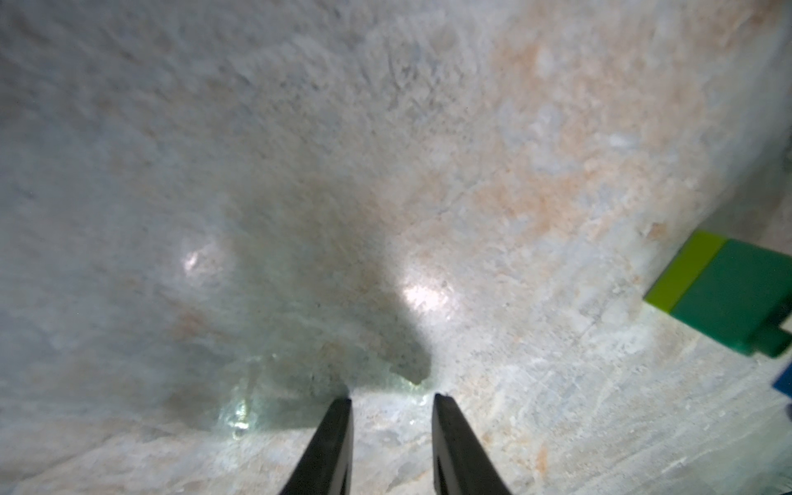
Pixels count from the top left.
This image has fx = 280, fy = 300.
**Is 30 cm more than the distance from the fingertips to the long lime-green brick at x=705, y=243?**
yep

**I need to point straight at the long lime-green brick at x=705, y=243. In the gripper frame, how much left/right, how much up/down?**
right 11.8 cm, up 4.4 cm

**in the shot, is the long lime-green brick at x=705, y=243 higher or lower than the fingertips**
higher

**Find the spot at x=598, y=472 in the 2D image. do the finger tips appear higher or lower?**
higher

